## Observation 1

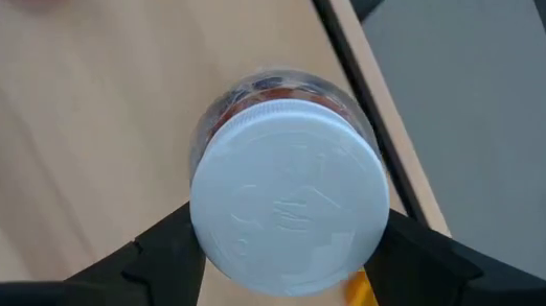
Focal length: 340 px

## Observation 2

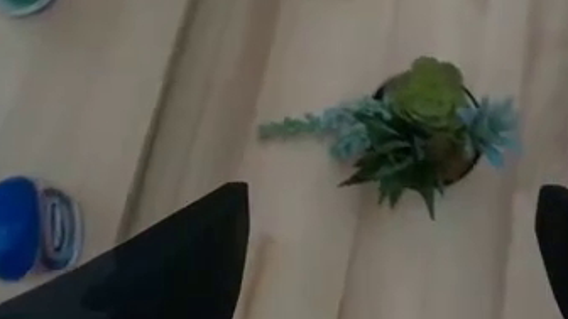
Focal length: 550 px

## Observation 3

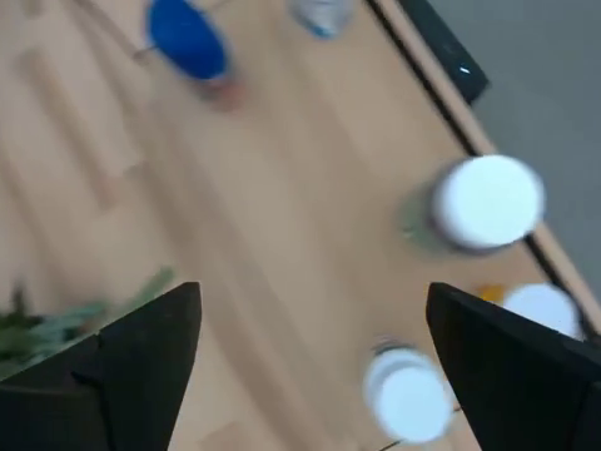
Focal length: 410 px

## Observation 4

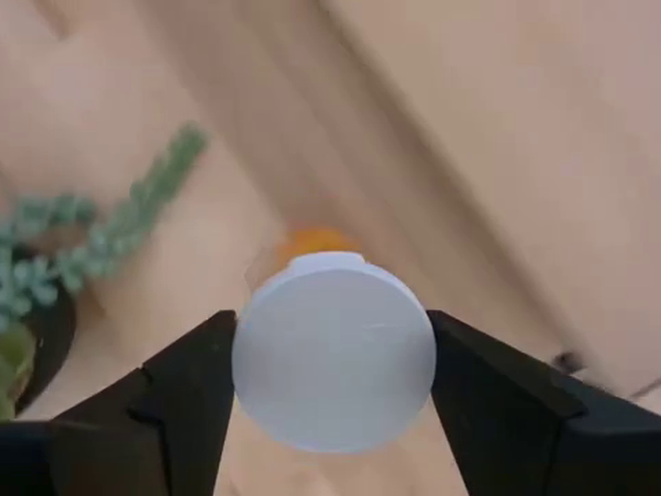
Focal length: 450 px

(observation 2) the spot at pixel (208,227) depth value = 3.4 in
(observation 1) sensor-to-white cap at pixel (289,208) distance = 3.3 in
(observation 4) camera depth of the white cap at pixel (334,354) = 3.8 in
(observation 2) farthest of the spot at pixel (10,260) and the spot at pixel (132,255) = The spot at pixel (10,260)
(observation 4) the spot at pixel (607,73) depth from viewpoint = 7.8 in
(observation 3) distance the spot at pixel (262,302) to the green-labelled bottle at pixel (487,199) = 9.1 in
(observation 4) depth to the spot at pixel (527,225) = 7.9 in
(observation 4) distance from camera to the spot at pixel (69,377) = 9.7 in
